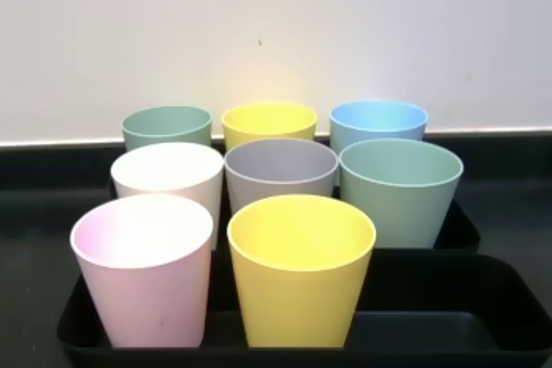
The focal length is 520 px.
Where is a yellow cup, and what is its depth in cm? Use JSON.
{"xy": [302, 237], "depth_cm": 28.8}
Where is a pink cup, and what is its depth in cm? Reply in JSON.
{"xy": [143, 237], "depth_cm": 28.8}
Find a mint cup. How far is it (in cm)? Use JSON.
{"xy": [406, 165], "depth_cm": 34.7}
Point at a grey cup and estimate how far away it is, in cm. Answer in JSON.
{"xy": [276, 167], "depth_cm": 36.1}
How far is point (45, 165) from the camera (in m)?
0.49
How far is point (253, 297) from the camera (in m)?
0.25
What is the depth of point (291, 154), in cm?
35.7
